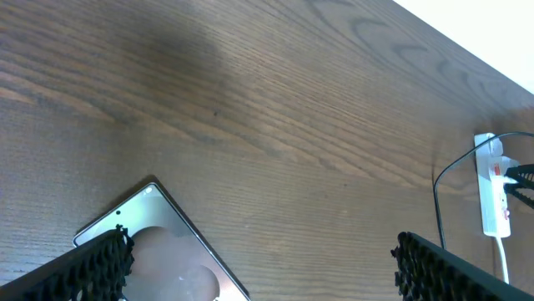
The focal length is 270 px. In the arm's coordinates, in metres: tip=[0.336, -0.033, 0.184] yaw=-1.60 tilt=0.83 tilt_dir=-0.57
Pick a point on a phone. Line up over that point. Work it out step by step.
Phone: pixel (180, 272)
Going straight down, the gripper lands at: (170, 225)
Error right in the picture ≈ 0.013 m
Error up in the picture ≈ -0.041 m
Picture right, in the arm's axes = (cos(yaw), sin(yaw)) = (cos(-1.60), sin(-1.60)) = (-0.029, -1.000)
Picture up, in the arm's axes = (-sin(yaw), cos(yaw)) = (1.000, -0.029)
Move = error right × picture right + error up × picture up = 0.013 × (-0.029, -1.000) + (-0.041) × (1.000, -0.029) = (-0.041, -0.012) m
Goal = tip + move = (0.336, -0.033) + (-0.041, -0.012) = (0.295, -0.045) m
Length of the move = √((-0.041)² + (-0.012)²) = 0.043 m
Lined up before moving (within 0.02 m)? 0.043 ≥ 0.02, so no
